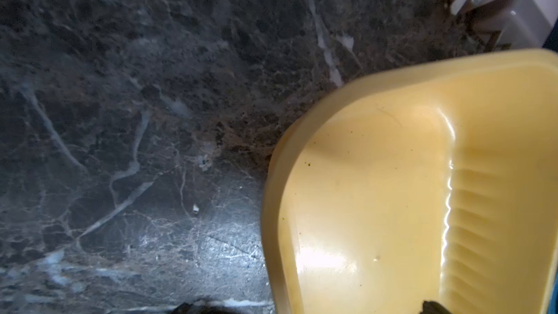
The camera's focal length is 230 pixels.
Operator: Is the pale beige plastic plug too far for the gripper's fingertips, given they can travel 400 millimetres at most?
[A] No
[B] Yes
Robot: A
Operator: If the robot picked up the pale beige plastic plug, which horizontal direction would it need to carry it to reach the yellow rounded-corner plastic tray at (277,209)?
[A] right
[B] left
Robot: B
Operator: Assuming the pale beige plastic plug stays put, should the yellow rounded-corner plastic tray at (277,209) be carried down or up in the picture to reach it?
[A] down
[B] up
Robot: B
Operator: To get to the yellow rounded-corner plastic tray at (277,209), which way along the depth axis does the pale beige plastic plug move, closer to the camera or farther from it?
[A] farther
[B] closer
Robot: B
